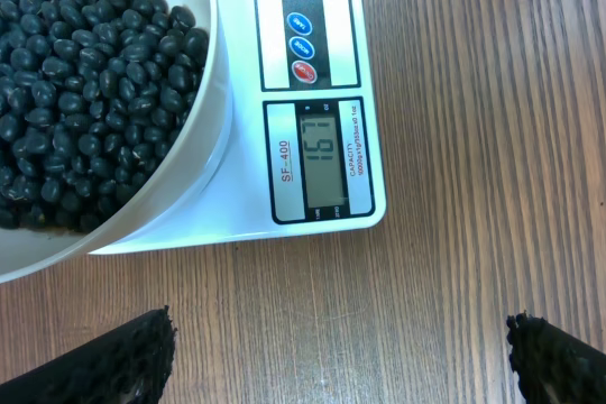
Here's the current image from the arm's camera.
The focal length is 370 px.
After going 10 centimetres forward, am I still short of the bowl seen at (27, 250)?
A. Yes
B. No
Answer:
B
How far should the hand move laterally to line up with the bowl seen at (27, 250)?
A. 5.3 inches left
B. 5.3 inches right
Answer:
A
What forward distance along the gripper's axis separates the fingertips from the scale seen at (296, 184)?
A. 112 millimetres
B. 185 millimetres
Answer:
A
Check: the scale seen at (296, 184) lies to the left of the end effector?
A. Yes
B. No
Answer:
A
